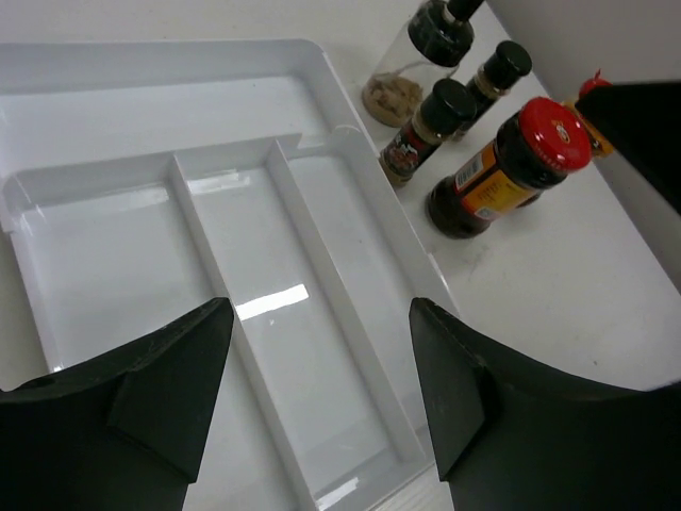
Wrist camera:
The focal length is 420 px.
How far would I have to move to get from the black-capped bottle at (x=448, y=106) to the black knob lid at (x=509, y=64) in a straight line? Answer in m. approx. 0.119 m
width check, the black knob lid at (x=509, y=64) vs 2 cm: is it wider yes
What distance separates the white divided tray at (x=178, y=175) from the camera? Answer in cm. approx. 29.3 cm
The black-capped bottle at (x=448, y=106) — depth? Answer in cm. approx. 31.9 cm
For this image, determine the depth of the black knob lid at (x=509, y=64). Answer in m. approx. 0.384 m
